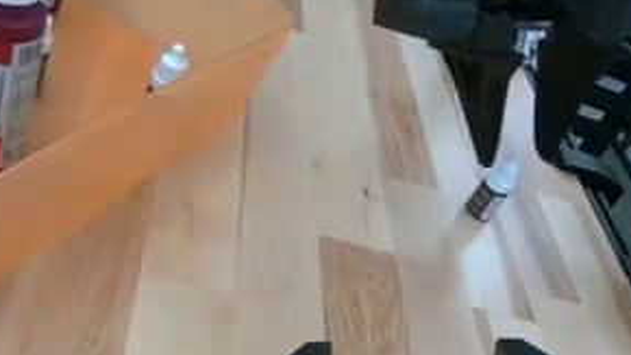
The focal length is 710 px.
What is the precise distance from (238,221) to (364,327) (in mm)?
86

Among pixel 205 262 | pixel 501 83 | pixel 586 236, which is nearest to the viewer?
pixel 205 262

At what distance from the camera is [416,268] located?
1.292ft

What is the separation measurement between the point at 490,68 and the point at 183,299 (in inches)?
7.97

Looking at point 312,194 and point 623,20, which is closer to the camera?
point 623,20

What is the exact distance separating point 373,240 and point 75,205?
16.6 cm

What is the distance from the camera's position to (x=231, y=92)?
39.7 cm

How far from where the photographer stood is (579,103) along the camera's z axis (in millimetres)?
420

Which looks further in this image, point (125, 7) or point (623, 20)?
point (125, 7)

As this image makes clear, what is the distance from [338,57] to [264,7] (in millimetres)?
144

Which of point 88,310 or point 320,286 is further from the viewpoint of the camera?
point 320,286

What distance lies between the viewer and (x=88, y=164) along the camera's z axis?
289 millimetres

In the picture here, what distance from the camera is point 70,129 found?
37.4 cm

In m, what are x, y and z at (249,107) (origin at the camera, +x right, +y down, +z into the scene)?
(-0.041, -0.043, 0.455)

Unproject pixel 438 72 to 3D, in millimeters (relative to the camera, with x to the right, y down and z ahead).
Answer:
(106, -88, 612)

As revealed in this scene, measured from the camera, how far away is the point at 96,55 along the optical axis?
432 mm

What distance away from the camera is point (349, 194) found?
42.5cm

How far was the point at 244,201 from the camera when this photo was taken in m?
0.382

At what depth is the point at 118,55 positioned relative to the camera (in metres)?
0.441

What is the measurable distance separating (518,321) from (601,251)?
0.437 ft

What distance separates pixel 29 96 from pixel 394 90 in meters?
0.305

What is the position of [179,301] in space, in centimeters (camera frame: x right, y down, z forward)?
(-6.0, 5.5, 31.1)

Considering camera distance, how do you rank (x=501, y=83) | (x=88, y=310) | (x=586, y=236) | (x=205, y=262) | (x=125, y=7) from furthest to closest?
1. (x=586, y=236)
2. (x=125, y=7)
3. (x=501, y=83)
4. (x=205, y=262)
5. (x=88, y=310)
